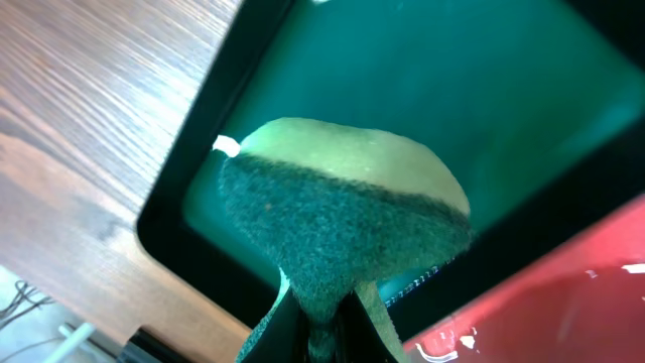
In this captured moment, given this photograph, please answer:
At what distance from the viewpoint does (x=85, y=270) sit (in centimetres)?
32.7

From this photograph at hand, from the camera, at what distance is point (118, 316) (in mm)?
346

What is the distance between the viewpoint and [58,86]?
239mm

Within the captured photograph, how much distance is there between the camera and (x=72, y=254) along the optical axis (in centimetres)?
32.1

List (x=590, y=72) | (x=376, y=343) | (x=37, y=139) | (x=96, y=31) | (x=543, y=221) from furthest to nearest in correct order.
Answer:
(x=37, y=139) > (x=96, y=31) > (x=543, y=221) > (x=590, y=72) > (x=376, y=343)

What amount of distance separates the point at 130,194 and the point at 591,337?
356 millimetres

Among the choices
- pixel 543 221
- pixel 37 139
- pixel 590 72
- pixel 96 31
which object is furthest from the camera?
pixel 37 139

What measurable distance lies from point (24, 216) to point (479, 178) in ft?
1.316

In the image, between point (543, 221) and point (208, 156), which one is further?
point (208, 156)

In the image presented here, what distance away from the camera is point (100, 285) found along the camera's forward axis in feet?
1.087

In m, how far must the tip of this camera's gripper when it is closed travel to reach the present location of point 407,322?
0.146

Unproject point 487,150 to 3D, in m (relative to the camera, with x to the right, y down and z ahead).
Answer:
(0.093, -0.018, 0.185)

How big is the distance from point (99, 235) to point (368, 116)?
26.9cm

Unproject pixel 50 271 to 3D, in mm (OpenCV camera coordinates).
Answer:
(-289, 95, 343)

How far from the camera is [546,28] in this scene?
0.156m

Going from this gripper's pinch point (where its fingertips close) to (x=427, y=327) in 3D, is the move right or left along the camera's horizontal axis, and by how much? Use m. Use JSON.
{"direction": "right", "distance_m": 0.066}

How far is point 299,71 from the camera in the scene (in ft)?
0.630

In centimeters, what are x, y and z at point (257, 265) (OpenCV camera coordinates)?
(-5.3, 6.7, 26.2)

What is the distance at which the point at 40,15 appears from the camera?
0.219 metres

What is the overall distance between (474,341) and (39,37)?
0.382 meters

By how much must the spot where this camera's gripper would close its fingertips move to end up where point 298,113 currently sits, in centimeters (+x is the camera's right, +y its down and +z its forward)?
(-1.4, -7.6, 10.8)

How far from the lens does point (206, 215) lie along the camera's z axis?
0.253 m

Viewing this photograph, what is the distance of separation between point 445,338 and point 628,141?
0.574 ft

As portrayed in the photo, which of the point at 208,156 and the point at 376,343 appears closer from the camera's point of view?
the point at 376,343

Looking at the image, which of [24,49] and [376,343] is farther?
[24,49]

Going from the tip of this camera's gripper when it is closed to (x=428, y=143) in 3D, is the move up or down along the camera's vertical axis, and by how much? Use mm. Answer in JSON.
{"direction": "up", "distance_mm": 56}
